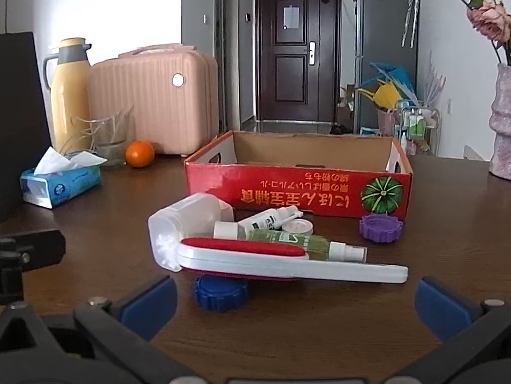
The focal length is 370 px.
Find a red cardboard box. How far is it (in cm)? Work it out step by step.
Pixel: (338, 176)
Edges: (185, 167), (411, 179)
Size in pixels = sqrt((411 - 185)^2 + (179 - 167)^2) = 226 px
Actual size: about 32.2 cm
Distance = focal length * actual size / size in pixels = 370 * 32.2 / 226 = 52.7 cm
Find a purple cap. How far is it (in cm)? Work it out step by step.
Pixel: (384, 229)
Edges: (359, 227), (401, 230)
Size in pixels = sqrt((401 - 359)^2 + (230 - 227)^2) = 42 px
Actual size: about 5.3 cm
Distance = focal length * actual size / size in pixels = 370 * 5.3 / 42 = 46.7 cm
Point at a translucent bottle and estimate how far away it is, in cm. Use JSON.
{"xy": [193, 215], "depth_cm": 38.6}
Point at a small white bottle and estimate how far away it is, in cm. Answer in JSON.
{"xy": [269, 220], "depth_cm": 45.7}
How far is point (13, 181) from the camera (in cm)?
51.5
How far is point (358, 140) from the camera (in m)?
0.698
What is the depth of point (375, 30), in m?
2.961
